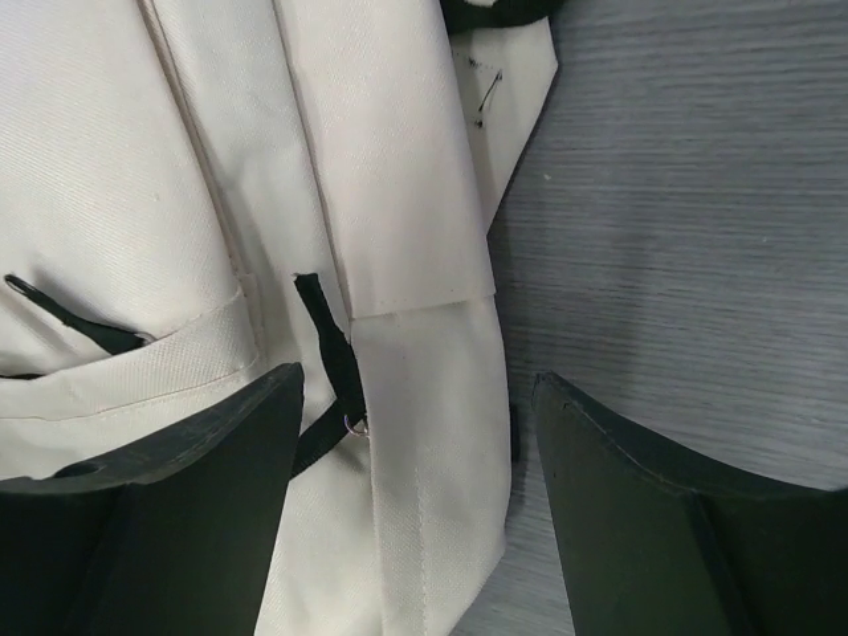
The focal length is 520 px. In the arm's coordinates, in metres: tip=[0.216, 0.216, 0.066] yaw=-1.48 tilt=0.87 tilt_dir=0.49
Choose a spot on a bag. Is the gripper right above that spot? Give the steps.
Bag: pixel (240, 179)
Spot straight below the gripper: (434, 372)
Gap right in the picture ~ -0.052 m
Gap up in the picture ~ 0.058 m
Picture right, in the arm's axes = (cos(yaw), sin(yaw)) = (cos(-1.48), sin(-1.48)) = (0.091, -0.996)
Picture up, in the arm's axes = (-sin(yaw), cos(yaw)) = (0.996, 0.091)
Move = gap right * picture right + gap up * picture up = -0.052 * (0.091, -0.996) + 0.058 * (0.996, 0.091) = (0.053, 0.057) m
Goal = tip + move = (0.216, 0.216) + (0.053, 0.057) = (0.269, 0.273) m
Distance to move = sqrt(0.053**2 + 0.057**2) = 0.078 m
Lined up (within 0.02 m)? 0.078 >= 0.02, so no
